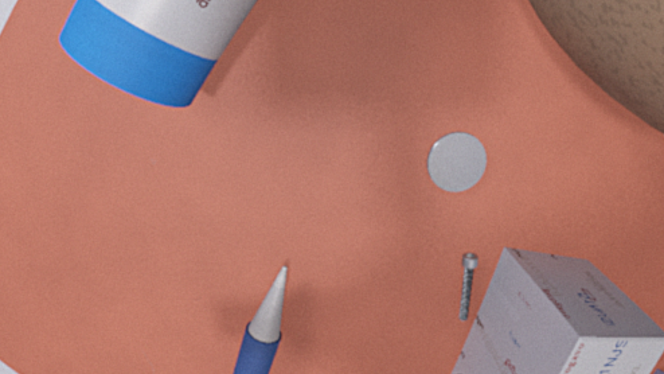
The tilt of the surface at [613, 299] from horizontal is 90 degrees.
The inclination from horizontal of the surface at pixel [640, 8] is 89 degrees.
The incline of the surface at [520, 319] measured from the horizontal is 90 degrees.
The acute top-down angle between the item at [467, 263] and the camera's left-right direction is 88 degrees.
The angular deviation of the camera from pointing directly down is 19 degrees.
